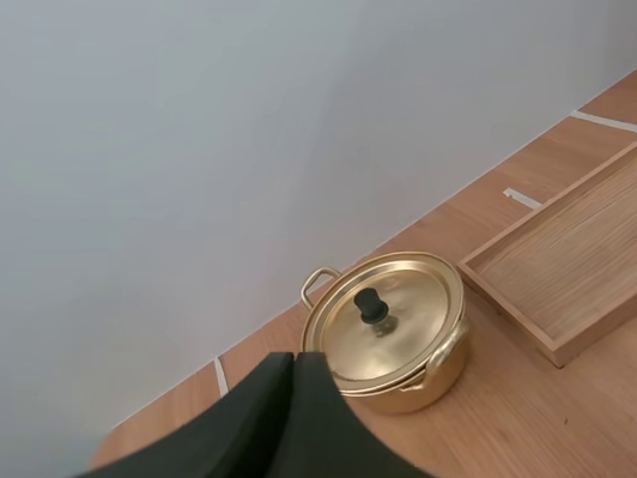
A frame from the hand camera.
**Question:** Is the spot at pixel (436, 401) nearer to the camera than the spot at pixel (558, 150), or the other way round?
**Answer:** spot at pixel (436, 401)

**Question:** Tell me the distance from the viewpoint to the spot at pixel (407, 376). Measure in cm.
**Answer:** 36.7

**Question:** Distance of the spot at pixel (119, 253) from the lens? Measure in cm.
**Answer:** 54.8

